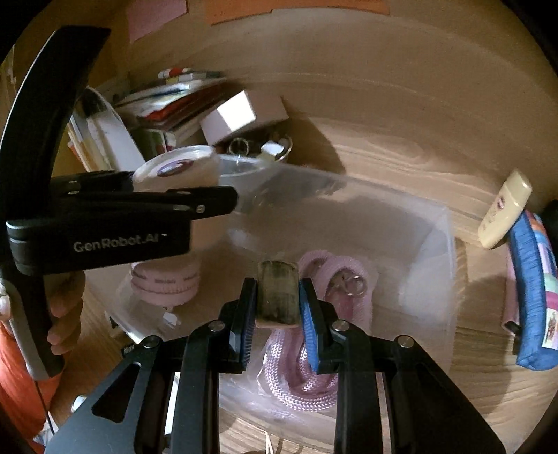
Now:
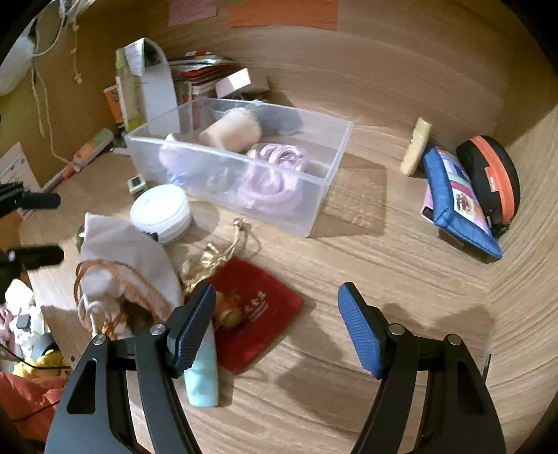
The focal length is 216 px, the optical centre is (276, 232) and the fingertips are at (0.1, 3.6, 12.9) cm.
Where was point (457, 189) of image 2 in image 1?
[552, 307]
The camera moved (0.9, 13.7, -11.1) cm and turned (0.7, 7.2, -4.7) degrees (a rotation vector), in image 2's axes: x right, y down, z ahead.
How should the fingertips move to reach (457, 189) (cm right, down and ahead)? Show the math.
Match in image 1: (552, 307)
Lens distortion: too large to triangulate
Depth by eye ≈ 18.7 cm
Right of the camera ≈ 21.8 cm
Down from the camera ≈ -5.2 cm
Offset = (right, down, depth) − fingertips = (21.8, -5.2, 18.7) − (0.1, 3.6, 12.9) = (21.7, -8.8, 5.8) cm
Is that point where the fingertips would close? no
